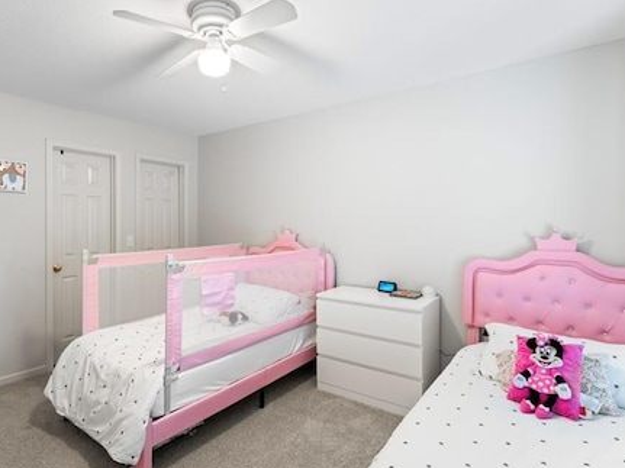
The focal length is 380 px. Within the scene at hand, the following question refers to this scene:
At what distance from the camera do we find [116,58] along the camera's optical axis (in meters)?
2.21

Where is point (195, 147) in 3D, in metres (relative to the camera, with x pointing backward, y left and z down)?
(-4.36, 1.43, -1.05)

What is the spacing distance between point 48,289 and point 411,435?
3.06 m

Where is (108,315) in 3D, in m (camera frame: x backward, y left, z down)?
(-2.41, 1.41, 0.56)

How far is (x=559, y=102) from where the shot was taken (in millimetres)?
2650

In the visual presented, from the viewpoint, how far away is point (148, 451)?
1821 mm

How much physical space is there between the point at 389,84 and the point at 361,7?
1163 millimetres

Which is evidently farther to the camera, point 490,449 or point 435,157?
point 435,157

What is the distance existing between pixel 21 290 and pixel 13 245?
384 millimetres

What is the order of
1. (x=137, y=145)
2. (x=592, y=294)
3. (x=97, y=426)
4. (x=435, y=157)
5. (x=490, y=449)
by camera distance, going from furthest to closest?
(x=137, y=145), (x=435, y=157), (x=592, y=294), (x=97, y=426), (x=490, y=449)

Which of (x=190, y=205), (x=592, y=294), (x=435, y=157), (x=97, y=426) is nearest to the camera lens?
(x=97, y=426)

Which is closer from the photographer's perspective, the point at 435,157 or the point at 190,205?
the point at 435,157

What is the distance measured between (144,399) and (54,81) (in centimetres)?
233

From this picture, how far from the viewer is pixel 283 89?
2.96 m

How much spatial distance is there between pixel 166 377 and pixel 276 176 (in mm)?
2360

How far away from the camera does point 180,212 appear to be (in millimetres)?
4255

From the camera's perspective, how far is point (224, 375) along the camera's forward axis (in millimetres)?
2312

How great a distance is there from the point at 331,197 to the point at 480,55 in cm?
152

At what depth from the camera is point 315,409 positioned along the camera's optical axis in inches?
108

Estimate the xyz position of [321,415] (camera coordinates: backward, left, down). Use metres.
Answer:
(-2.66, -0.03, 1.24)

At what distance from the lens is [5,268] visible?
8.95 ft

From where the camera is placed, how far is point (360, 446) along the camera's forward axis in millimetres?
2328

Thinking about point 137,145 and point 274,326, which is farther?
point 137,145
